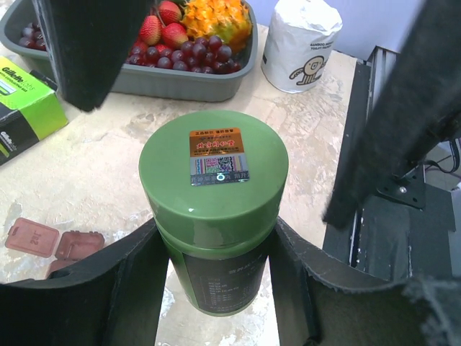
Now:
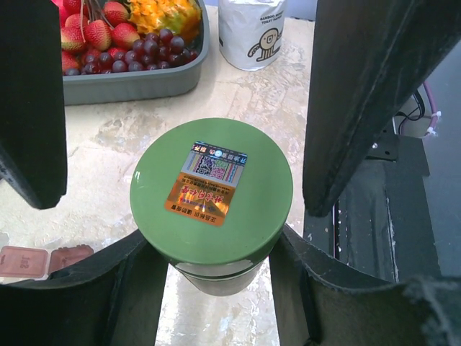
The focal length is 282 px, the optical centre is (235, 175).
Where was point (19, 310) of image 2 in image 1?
on the gripper
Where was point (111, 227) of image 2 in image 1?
[125, 220]
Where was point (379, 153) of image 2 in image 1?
[406, 198]
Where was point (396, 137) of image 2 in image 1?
[425, 186]
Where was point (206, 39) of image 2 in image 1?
[253, 53]
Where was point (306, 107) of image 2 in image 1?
[339, 139]
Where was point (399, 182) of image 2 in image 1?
[423, 231]
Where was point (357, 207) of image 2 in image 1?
[378, 249]
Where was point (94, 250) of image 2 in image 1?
[105, 241]
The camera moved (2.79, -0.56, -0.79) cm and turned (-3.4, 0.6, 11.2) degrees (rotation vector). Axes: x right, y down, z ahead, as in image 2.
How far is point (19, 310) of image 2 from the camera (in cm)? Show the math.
Match in image 1: it moves with the camera, so can't triangulate
Depth ≈ 4.5 cm
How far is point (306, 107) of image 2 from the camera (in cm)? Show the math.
Match in image 1: (339, 139)
Lens distortion: small
Without the rotation = (339, 139) rotated by (3.4, -0.6, -11.2) degrees = (326, 103)
Shift in x = 326 − 306 = 20 px
Pixels from centre = 326 − 235 = 91 px
Depth = (focal length × move right − pixels from centre × move ahead) / shift = (282 × 2.79 − 91 × (-0.79)) / 20 = (786.78 − (-71.89)) / 20 = 858.67 / 20 = 42.9 cm
